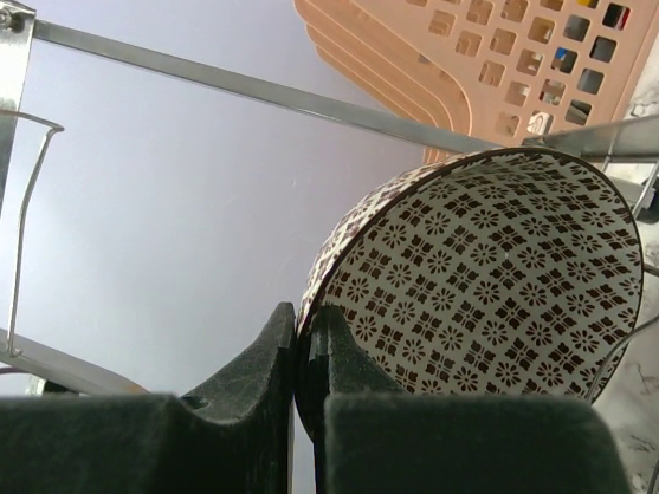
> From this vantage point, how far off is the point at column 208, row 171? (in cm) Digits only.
69.2
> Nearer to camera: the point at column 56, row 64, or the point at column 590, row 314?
point at column 590, row 314
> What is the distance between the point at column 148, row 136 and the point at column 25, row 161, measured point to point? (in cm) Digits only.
19.3
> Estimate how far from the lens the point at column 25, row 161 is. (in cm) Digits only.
69.9
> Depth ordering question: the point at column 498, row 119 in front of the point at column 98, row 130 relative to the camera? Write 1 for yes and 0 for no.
1
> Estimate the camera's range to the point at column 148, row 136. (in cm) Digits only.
69.4
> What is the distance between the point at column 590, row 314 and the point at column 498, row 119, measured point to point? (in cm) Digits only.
17.9
